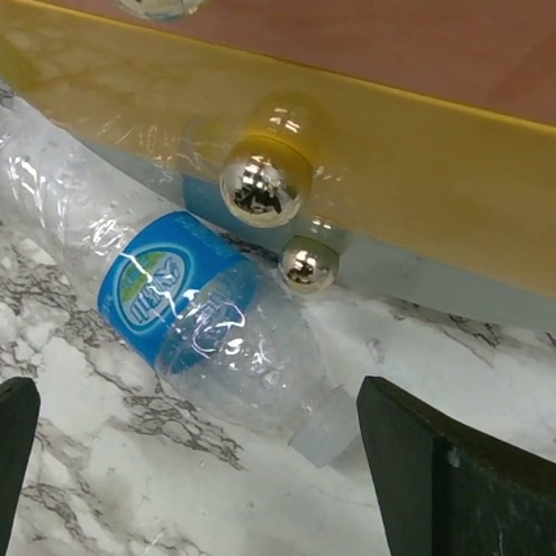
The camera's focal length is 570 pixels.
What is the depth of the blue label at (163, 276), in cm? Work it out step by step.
Real size: about 5.8 cm
Endpoints: (117, 330), (207, 228)
Apparent size = sqrt((207 - 117)^2 + (330 - 228)^2) = 136 px
Depth = focal length * real size / apparent size = 570 * 5.8 / 136 = 24.3 cm
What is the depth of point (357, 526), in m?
0.247
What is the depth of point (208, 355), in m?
0.229
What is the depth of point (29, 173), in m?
0.268
